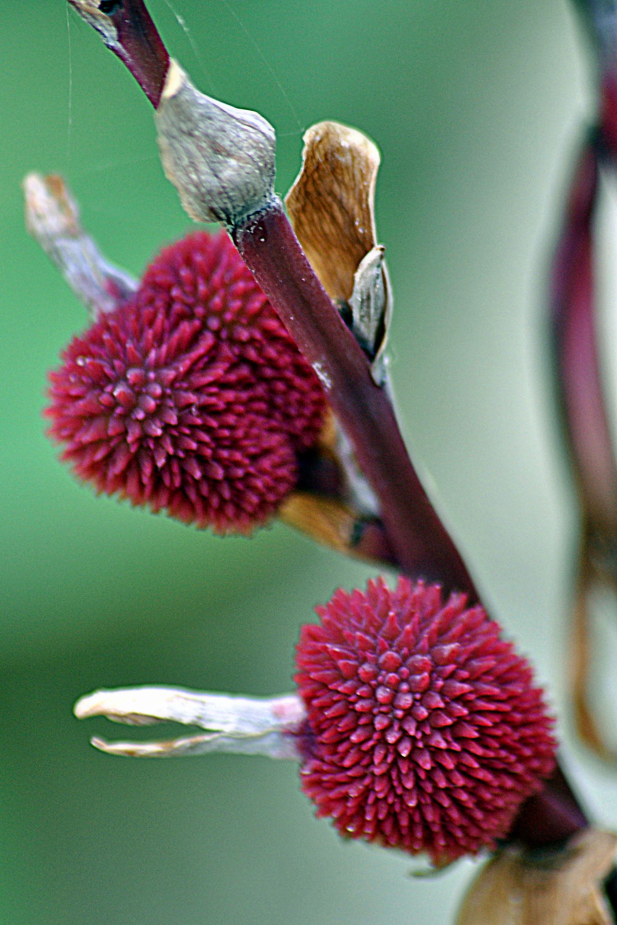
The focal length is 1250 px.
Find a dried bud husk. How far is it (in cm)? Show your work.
Position in the image: (344, 226)
Opposite edges: (322, 122), (377, 377)
Size in the image = sqrt((377 - 322)^2 + (377 - 122)^2) = 261 px
Physical size ≈ 2.3 cm
Depth = focal length * physical size / size in the image = 1250 * 2.3 / 261 = 11.0 cm
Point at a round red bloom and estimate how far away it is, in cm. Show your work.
Position in the image: (190, 393)
Opposite edges: (171, 246), (205, 524)
Size in the image = sqrt((205 - 171)^2 + (524 - 246)^2) = 280 px
Physical size ≈ 2.5 cm
Depth = focal length * physical size / size in the image = 1250 * 2.5 / 280 = 11.2 cm
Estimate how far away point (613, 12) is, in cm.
13.2
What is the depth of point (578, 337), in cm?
14.2
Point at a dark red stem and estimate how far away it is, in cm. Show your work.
Position in the image: (350, 398)
Opposite edges: (256, 215), (472, 598)
Size in the image = sqrt((472 - 256)^2 + (598 - 215)^2) = 440 px
Physical size ≈ 3.8 cm
Depth = focal length * physical size / size in the image = 1250 * 3.8 / 440 = 10.8 cm
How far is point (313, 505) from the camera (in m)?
0.123
